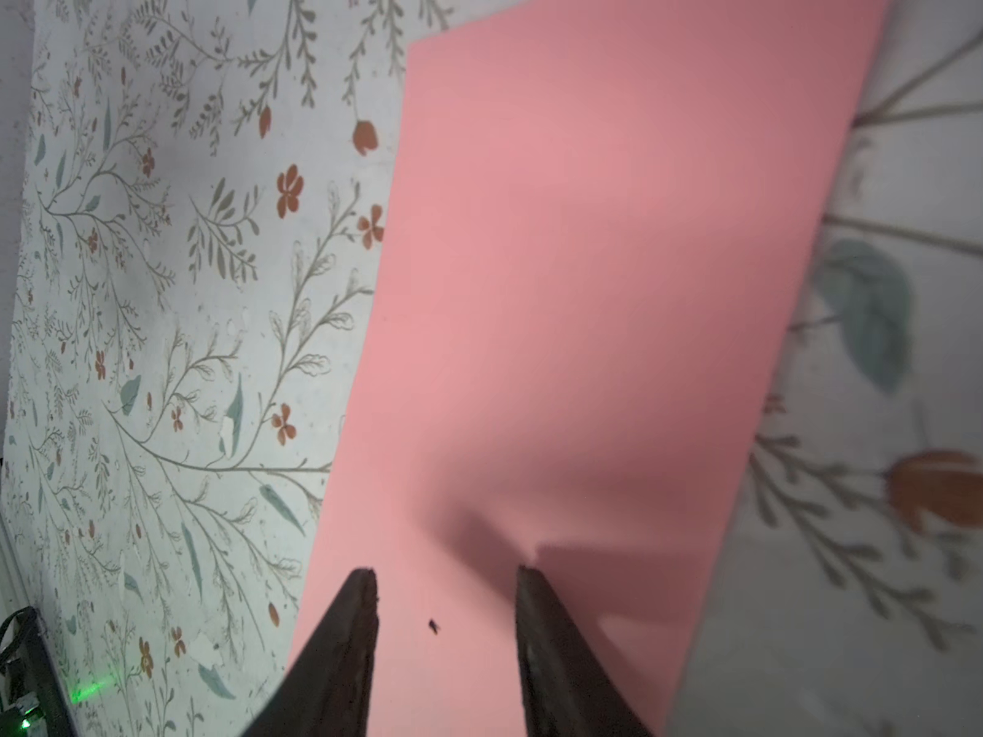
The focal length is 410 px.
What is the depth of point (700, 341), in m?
0.077
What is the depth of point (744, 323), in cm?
7.3
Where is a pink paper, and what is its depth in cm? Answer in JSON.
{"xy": [624, 136], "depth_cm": 8.4}
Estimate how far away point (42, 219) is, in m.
0.332
